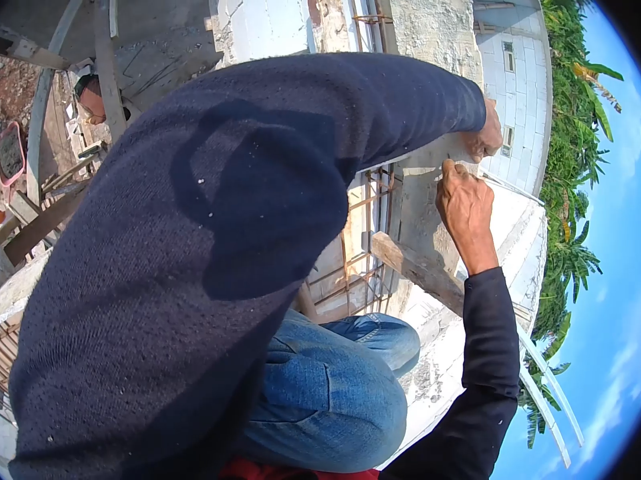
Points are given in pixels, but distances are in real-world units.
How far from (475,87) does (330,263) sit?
0.567 metres

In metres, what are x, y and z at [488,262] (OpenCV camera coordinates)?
(0.228, 0.030, 0.277)

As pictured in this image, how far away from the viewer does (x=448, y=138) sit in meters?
0.353

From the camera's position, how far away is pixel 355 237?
712 millimetres

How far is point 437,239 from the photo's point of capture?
46.8 cm

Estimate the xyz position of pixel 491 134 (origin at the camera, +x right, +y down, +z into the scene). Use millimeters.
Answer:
(219, -132, 234)

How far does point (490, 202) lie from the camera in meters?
0.276

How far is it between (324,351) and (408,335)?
258 mm

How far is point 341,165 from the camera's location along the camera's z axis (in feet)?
0.340

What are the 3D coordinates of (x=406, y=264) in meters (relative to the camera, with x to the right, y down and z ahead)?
(0.195, 0.055, 0.535)

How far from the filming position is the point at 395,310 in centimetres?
89.0

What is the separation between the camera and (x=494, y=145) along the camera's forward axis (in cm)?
25.3

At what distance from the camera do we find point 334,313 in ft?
2.641

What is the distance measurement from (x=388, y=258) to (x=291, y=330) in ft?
1.378

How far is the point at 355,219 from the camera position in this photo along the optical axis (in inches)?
26.79

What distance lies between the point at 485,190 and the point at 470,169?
87 millimetres

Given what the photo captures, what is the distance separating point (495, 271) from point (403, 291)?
0.561m

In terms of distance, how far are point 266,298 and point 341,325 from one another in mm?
427
